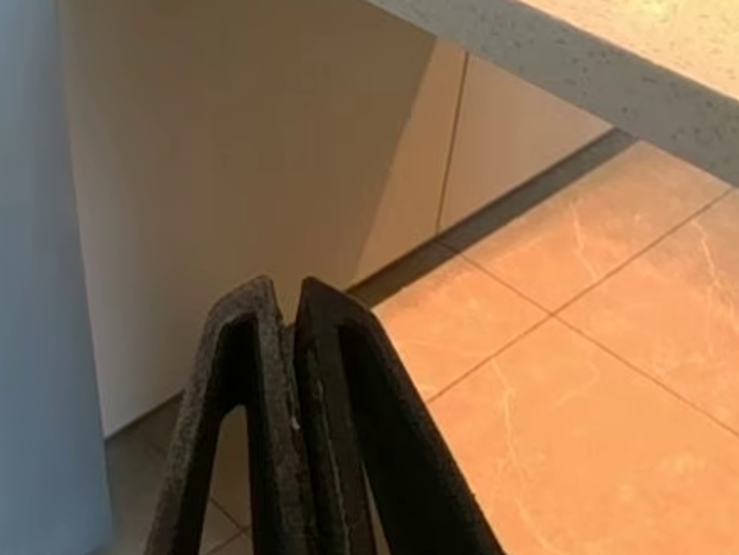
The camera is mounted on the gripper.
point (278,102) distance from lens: 1.18 metres
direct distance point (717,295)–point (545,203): 0.30 metres
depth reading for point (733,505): 1.38 metres
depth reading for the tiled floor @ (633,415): 1.47 metres
